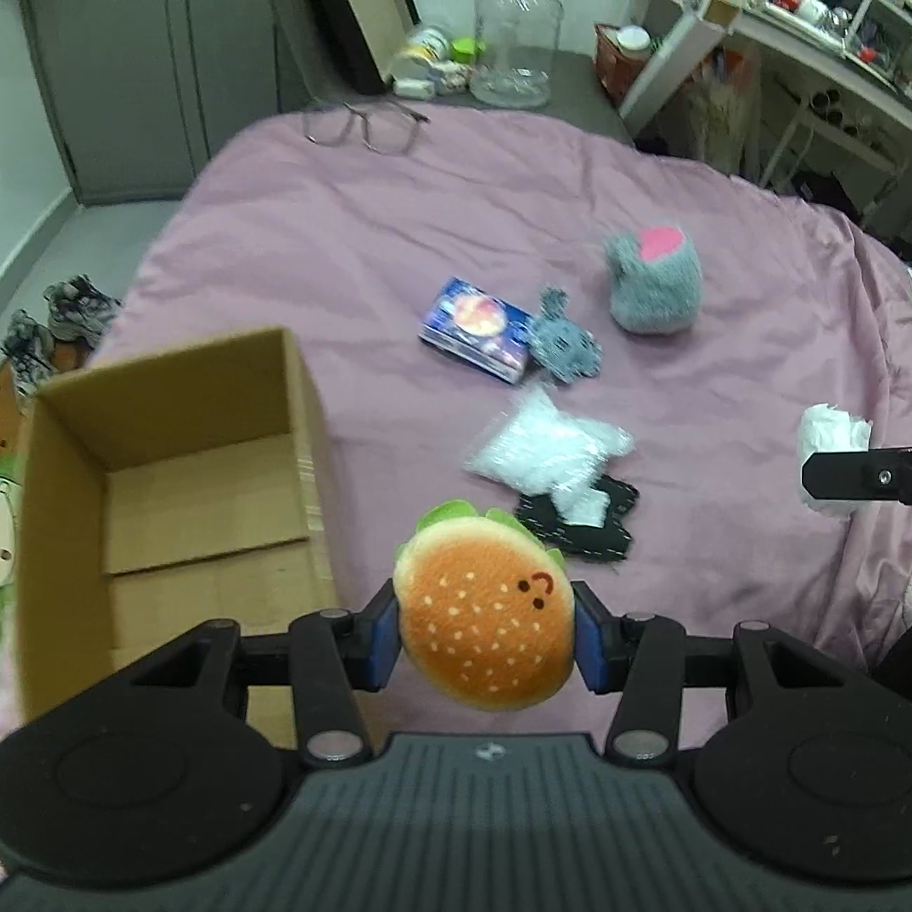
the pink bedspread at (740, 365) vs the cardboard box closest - the cardboard box
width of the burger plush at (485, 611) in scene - 43 millimetres
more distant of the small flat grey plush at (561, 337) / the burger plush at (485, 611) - the small flat grey plush
